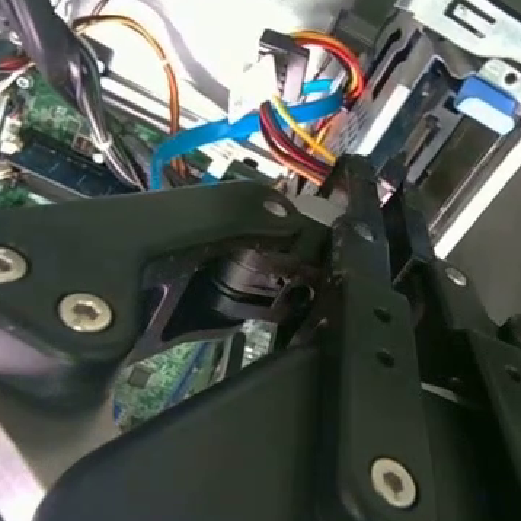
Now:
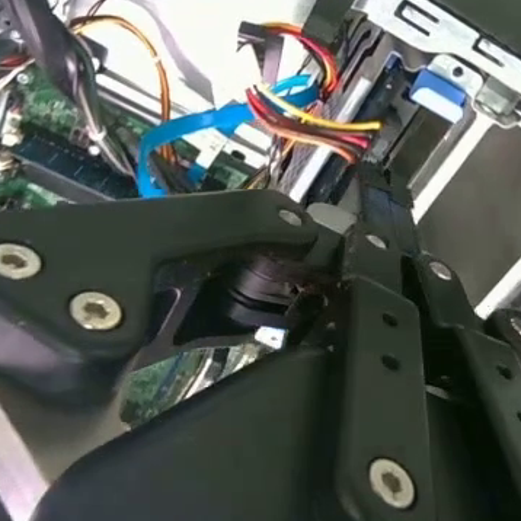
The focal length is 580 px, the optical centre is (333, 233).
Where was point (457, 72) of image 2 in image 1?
[510, 78]
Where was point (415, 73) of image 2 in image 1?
[462, 80]
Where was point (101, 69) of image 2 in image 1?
[105, 72]
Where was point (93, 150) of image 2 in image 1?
[97, 158]
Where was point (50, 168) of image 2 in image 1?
[51, 177]
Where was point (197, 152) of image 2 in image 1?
[208, 160]
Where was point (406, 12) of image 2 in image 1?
[458, 11]
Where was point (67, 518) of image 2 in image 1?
on the gripper
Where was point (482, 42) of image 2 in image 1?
out of view
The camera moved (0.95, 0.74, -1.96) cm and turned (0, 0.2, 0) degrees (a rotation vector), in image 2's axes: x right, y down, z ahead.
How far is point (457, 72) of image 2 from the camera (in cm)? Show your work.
In image 1: (510, 78)
Lens distortion: small
With the camera's turn undone = (510, 78) rotated by (0, -0.2, 0) degrees = (508, 78)
Disparity in x = 508 − 457 = 51 px
Pixels from centre = 508 − 333 = 175 px
Depth = (focal length × move right − pixels from centre × move ahead) ÷ disparity = (580 × 0.95 − 175 × (-1.96)) ÷ 51 = (551 − (-343)) ÷ 51 = 894 ÷ 51 = 17.5 cm
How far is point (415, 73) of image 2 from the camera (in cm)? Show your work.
In image 1: (462, 80)
Lens distortion: small
With the camera's turn undone = (462, 80) rotated by (0, -0.2, 0) degrees = (460, 80)
Disparity in x = 460 − 415 = 45 px
Pixels from centre = 460 − 333 = 127 px
Depth = (focal length × move right − pixels from centre × move ahead) ÷ disparity = (580 × 0.95 − 127 × (-1.96)) ÷ 45 = (551 − (-248.92)) ÷ 45 = 799.92 ÷ 45 = 17.8 cm
